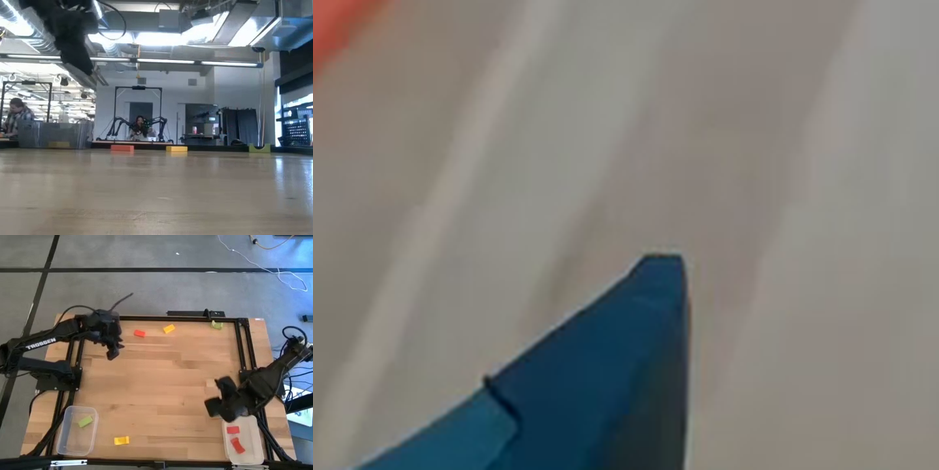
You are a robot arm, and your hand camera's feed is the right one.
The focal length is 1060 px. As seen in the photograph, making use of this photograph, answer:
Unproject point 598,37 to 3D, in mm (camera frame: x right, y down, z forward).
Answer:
(-8, -59, 313)

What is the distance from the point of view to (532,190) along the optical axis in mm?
305

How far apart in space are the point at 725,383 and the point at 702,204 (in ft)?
0.165

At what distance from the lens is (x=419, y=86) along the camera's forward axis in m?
0.312

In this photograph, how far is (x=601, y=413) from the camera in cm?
7.4

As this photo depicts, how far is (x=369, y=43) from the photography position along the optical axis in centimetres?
31.5

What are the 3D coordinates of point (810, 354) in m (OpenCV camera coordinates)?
(0.051, 0.032, 0.293)

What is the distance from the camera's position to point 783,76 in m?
0.309

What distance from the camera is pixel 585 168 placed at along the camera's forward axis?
30.6 cm

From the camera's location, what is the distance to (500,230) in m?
0.303

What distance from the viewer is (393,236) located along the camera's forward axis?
304 mm

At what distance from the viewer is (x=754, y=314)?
29.6cm

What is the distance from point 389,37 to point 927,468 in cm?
19.6

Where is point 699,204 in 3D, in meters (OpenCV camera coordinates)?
(0.022, -0.009, 0.302)
